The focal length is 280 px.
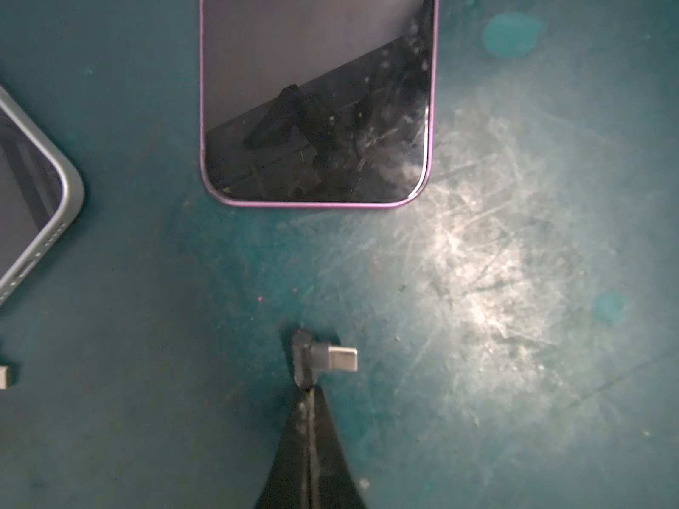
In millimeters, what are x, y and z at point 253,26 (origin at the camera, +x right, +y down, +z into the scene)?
(-27, -66, 83)

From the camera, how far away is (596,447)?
3.99 inches

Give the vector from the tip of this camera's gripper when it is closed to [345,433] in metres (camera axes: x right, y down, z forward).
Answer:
(0.012, 0.007, 0.000)

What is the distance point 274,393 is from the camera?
0.094 metres

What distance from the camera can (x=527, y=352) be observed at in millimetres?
98

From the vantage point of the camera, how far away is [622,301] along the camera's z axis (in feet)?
0.324

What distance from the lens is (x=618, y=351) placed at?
10.0 cm

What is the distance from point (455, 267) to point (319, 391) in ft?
0.185

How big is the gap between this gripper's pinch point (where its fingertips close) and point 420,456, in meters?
0.039

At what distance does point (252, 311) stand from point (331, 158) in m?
0.052

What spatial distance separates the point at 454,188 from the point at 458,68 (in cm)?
3.4

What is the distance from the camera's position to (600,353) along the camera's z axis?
99mm

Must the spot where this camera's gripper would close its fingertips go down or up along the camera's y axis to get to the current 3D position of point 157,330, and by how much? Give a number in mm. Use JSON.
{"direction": "up", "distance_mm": 24}

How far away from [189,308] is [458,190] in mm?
94

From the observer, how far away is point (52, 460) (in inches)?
3.61

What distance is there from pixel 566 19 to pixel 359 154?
2.87 inches

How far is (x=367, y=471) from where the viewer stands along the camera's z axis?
9.8cm

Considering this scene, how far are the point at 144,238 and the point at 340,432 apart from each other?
0.292 feet

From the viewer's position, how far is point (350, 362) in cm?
9.1

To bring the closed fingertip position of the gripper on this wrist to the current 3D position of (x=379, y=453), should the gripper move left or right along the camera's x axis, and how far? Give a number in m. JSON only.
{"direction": "right", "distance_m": 0.023}

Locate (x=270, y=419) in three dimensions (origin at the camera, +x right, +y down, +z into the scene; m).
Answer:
(-0.024, 0.052, 0.095)

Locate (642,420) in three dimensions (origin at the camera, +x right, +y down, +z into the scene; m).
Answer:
(0.094, 0.048, 0.102)
